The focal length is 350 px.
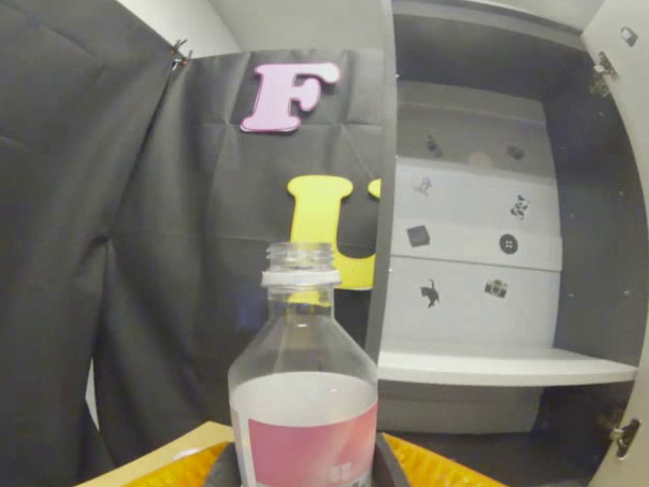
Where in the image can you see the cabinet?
(480,233)

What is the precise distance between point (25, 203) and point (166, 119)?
0.172 m

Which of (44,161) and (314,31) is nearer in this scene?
(44,161)

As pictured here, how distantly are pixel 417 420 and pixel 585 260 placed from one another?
0.490 feet

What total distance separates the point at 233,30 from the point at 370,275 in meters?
0.824

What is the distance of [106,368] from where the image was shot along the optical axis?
9.63 inches

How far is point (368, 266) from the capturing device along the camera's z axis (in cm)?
25.2

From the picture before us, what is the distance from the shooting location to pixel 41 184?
0.660 ft

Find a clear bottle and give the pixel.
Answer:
(303, 416)

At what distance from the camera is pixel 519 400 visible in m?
0.173

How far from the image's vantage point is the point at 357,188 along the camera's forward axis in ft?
0.916

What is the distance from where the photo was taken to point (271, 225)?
27.5 cm

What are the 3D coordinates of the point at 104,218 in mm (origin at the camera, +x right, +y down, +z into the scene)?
(-193, -29, 260)

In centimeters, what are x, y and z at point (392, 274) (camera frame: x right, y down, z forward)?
(4.1, 2.1, 20.4)

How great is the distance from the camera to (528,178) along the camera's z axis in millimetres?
206

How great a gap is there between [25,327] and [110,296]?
8.6cm

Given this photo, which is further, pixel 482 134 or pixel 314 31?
pixel 314 31

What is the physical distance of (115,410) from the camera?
0.797 feet

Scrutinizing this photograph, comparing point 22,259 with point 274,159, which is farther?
point 274,159
